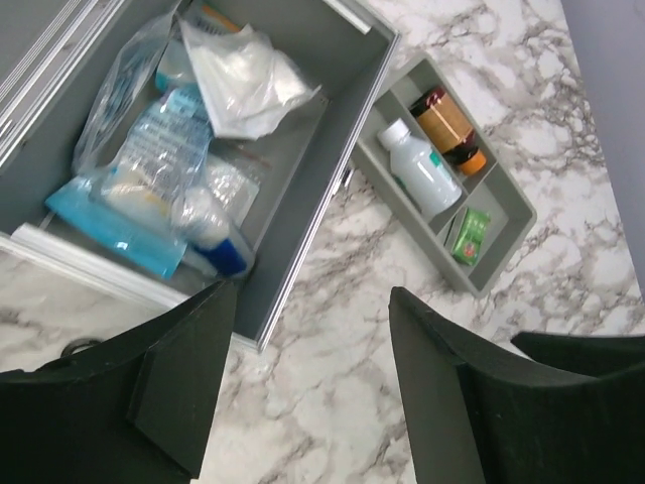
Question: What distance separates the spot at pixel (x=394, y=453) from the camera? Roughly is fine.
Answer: 39 cm

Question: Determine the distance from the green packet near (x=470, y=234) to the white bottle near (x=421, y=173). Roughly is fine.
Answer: 10 cm

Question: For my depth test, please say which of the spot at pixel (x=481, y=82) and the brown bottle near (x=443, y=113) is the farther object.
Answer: The spot at pixel (x=481, y=82)

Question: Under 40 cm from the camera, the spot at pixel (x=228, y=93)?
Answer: Yes

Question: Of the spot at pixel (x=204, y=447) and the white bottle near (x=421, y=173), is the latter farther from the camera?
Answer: Yes

